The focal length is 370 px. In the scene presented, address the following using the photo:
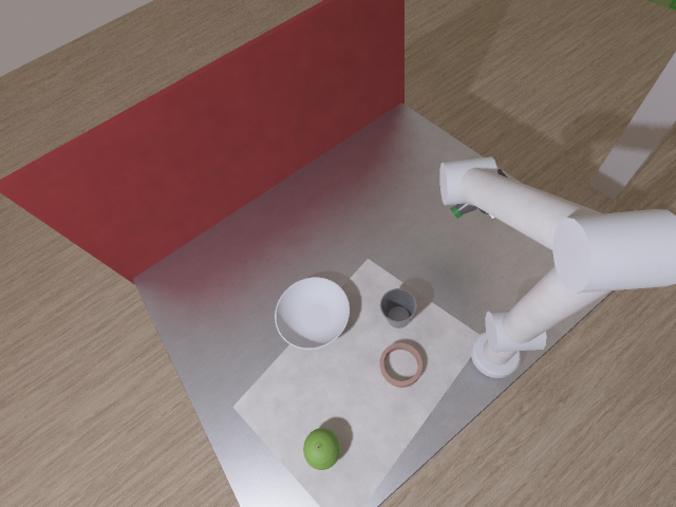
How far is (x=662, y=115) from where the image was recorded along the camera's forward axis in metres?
1.48

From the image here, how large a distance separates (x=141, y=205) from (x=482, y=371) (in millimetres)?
916

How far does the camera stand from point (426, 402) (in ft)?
2.64

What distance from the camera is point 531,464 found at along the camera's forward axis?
138.8 centimetres

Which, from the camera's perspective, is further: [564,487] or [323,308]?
[564,487]

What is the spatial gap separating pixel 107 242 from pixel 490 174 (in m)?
0.93

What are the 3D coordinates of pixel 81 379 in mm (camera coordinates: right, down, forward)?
(-1276, 629, 1842)

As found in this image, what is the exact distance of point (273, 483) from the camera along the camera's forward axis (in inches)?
30.46

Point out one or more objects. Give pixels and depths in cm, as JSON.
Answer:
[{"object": "cup", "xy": [398, 307], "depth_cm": 91.7}, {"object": "bowl", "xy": [312, 313], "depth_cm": 94.6}]

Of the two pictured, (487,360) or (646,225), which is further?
(487,360)

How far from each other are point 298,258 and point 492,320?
1.814ft

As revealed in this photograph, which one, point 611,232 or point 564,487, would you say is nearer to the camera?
point 611,232

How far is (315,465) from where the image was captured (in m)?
0.73

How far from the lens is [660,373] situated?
1472 mm

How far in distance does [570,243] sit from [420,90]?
2456 millimetres

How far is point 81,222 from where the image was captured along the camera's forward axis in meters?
0.89

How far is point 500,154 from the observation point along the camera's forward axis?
2.15 m

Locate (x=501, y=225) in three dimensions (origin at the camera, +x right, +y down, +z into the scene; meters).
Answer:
(0.439, -0.075, 0.994)
